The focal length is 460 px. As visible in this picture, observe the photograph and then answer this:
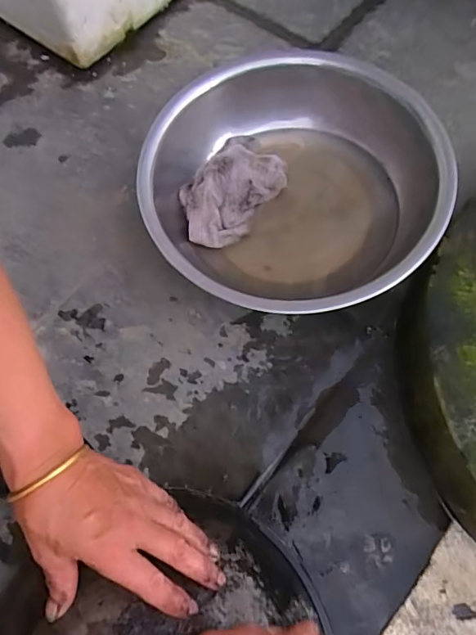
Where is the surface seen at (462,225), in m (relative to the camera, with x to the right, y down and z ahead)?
(0.213, -0.087, 0.434)

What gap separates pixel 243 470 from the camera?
454 mm

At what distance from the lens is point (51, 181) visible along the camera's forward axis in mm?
588

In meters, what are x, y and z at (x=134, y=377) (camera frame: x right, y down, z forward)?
(-0.112, 0.065, 0.497)

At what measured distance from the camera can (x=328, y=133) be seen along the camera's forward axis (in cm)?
57.0

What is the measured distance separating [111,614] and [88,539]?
75mm

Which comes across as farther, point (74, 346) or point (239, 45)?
point (239, 45)

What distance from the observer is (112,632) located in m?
0.329

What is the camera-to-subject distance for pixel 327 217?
54.7 cm

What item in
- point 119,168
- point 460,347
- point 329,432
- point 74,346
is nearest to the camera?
point 460,347

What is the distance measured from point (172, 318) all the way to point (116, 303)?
70 mm

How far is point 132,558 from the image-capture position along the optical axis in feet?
1.026

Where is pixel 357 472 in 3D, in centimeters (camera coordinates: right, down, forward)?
(11.6, 15.2, 44.8)

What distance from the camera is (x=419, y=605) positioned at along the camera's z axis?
40.7cm

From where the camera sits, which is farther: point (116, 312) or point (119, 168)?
point (119, 168)

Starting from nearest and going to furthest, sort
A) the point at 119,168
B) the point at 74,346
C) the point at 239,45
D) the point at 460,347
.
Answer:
the point at 460,347 → the point at 74,346 → the point at 119,168 → the point at 239,45

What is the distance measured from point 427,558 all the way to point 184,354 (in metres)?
0.305

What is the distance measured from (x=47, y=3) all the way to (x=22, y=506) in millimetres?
619

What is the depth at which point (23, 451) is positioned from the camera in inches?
11.77

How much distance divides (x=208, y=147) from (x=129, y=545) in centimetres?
45.4

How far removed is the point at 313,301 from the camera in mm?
423

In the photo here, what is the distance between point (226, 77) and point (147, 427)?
40.7 cm

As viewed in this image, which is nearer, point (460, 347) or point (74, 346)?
point (460, 347)
